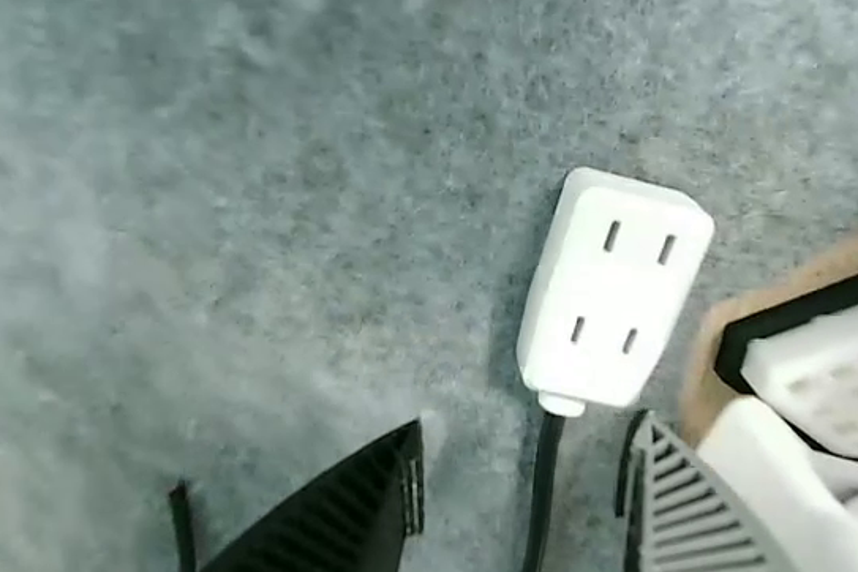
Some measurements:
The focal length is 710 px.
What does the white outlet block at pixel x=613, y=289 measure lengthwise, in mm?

58mm

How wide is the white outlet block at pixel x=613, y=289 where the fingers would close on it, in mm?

32mm

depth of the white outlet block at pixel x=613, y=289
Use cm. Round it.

15cm

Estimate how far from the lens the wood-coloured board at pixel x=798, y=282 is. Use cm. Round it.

17cm

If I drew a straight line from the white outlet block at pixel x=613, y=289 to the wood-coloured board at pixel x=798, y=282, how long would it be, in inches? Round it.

2in

